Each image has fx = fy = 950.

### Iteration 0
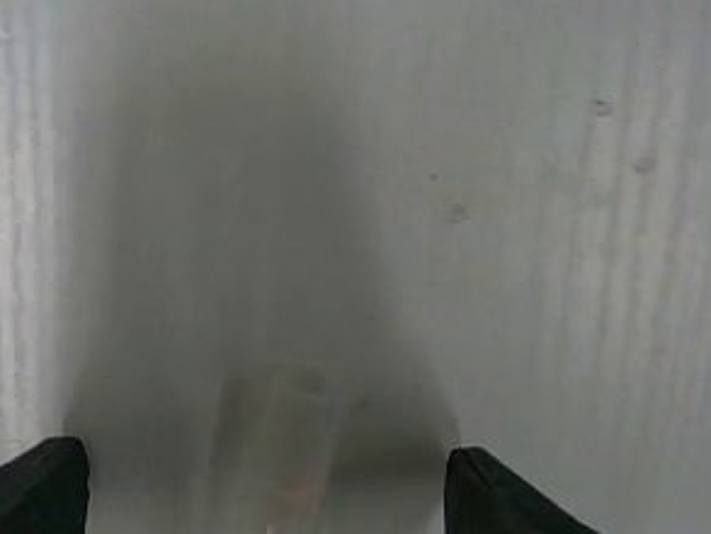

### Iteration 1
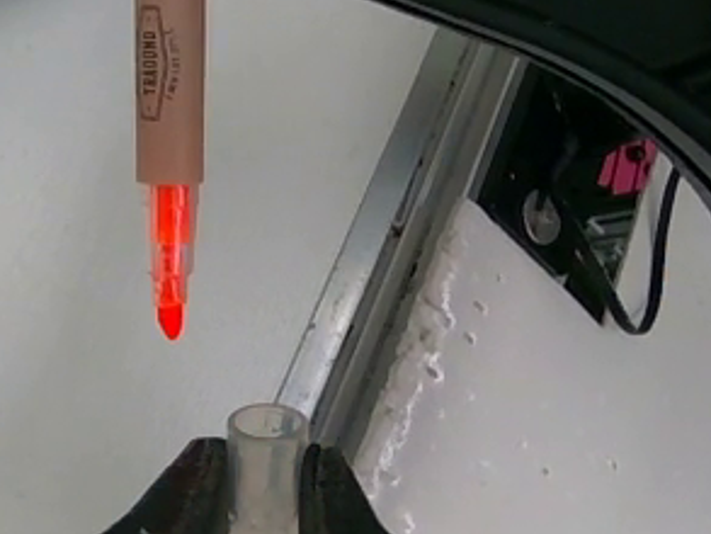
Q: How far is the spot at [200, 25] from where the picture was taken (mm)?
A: 150 mm.
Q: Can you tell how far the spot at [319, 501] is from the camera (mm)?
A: 112 mm.
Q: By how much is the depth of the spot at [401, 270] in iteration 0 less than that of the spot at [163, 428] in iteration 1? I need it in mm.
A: 208 mm.
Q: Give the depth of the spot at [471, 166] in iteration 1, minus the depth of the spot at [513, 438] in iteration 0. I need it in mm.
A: 326 mm.
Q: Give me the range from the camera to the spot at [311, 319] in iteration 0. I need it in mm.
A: 143 mm.
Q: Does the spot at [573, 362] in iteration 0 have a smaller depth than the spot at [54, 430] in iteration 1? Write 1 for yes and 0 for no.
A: 1
